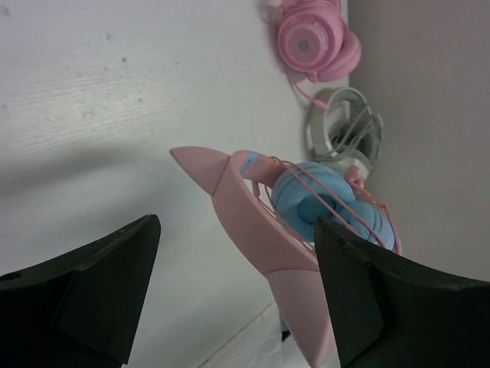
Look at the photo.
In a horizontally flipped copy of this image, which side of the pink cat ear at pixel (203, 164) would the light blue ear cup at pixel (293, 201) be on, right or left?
left

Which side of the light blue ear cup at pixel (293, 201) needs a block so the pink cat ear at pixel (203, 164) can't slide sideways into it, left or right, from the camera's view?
left

